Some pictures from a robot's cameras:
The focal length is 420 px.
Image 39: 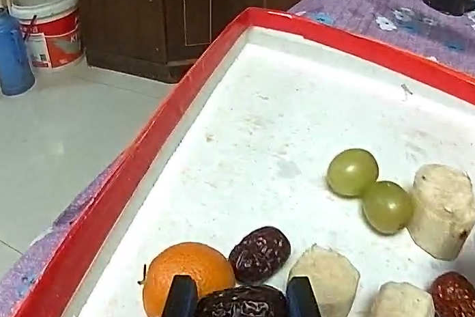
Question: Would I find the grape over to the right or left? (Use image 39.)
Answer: right

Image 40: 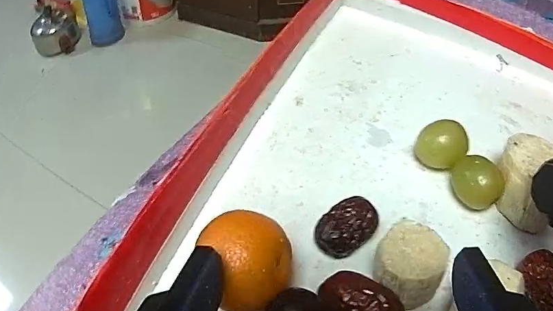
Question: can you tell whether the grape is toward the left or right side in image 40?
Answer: right

